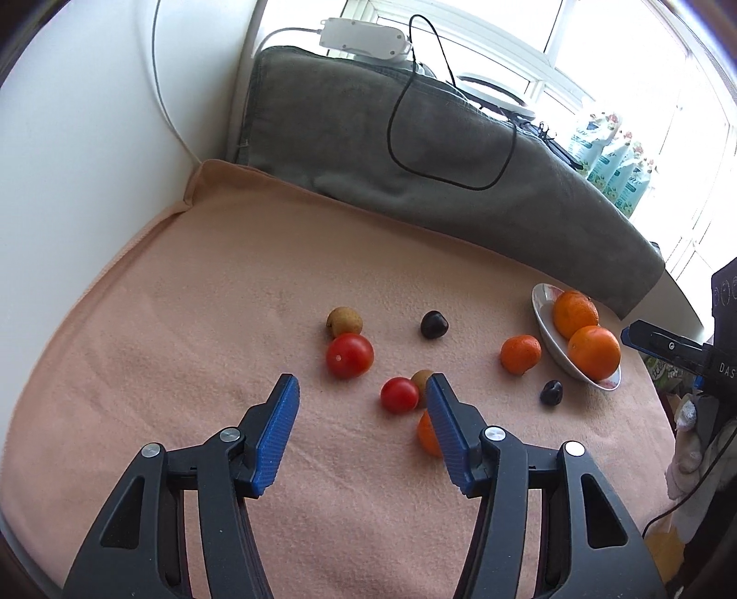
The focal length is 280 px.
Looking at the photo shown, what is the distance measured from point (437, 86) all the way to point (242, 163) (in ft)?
0.847

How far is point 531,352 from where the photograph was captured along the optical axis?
0.225m

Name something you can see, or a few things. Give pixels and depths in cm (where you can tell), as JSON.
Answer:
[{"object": "small orange", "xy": [427, 437], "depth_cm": 15.8}, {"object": "small tomato", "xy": [400, 394], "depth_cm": 17.4}, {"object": "white wall", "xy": [92, 161]}, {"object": "longan", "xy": [344, 321], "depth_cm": 20.3}, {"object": "bigger tomato", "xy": [350, 356], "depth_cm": 18.3}]

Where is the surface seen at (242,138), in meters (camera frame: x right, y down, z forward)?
(-0.160, -0.222, 0.302)

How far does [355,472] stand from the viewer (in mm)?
145

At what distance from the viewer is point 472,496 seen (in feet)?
0.211

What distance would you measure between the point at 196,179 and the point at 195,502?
0.324 metres

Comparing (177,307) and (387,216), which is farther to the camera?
(387,216)

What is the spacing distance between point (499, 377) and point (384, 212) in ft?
0.793

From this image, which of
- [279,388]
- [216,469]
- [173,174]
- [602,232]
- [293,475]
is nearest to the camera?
[216,469]

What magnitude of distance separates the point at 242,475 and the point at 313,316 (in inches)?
6.49

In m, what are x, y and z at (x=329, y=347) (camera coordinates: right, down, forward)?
(-0.023, 0.028, 0.192)

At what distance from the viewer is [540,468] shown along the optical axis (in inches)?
2.43

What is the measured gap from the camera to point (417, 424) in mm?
180

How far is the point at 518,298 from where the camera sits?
347 mm

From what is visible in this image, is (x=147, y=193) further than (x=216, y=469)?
Yes

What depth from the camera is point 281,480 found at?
0.128 metres

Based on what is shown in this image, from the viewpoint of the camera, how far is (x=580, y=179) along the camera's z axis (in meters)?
0.296
